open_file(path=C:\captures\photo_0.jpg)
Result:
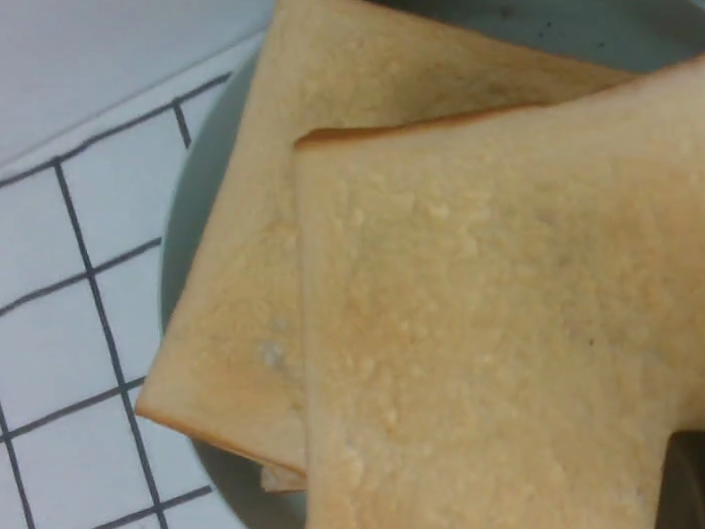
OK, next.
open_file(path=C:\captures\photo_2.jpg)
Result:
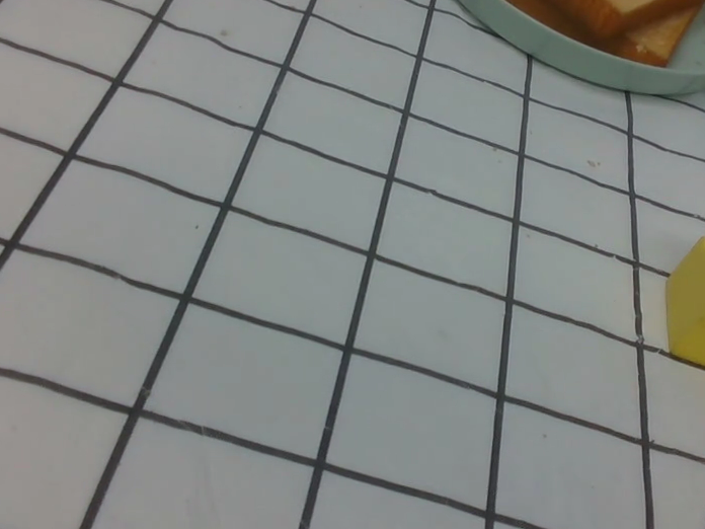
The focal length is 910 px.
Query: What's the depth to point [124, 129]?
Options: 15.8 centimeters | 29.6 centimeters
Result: 29.6 centimeters
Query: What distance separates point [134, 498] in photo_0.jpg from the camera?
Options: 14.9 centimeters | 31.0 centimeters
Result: 31.0 centimeters
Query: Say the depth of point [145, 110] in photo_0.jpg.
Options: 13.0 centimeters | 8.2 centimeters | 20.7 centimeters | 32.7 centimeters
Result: 32.7 centimeters
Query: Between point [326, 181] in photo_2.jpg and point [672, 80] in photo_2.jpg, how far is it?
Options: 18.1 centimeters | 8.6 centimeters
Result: 18.1 centimeters
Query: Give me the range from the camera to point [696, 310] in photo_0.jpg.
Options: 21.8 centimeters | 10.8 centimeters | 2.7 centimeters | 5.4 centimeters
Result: 10.8 centimeters
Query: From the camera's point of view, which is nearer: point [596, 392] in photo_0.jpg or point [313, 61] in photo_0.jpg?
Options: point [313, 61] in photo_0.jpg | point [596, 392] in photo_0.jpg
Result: point [596, 392] in photo_0.jpg
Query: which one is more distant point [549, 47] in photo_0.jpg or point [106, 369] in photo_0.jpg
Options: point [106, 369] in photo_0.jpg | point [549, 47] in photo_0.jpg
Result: point [106, 369] in photo_0.jpg
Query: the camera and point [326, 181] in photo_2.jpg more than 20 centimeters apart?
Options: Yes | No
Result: Yes
